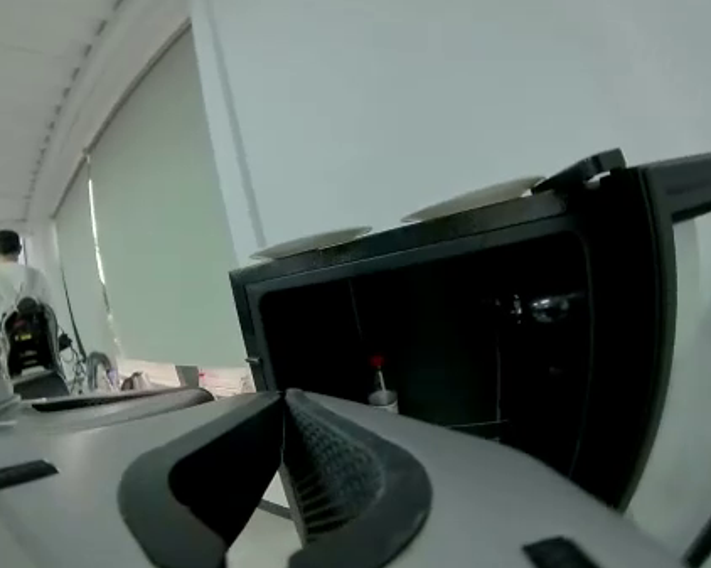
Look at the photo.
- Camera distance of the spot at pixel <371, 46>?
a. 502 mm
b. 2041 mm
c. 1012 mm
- a. 502 mm
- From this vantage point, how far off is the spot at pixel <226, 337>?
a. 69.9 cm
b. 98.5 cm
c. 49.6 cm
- b. 98.5 cm
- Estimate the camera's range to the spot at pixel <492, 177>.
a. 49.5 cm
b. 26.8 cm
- a. 49.5 cm
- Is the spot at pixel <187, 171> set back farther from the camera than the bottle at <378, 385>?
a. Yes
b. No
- a. Yes
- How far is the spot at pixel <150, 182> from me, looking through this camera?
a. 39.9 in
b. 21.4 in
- a. 39.9 in
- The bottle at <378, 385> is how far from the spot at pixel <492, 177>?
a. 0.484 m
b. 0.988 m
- a. 0.484 m
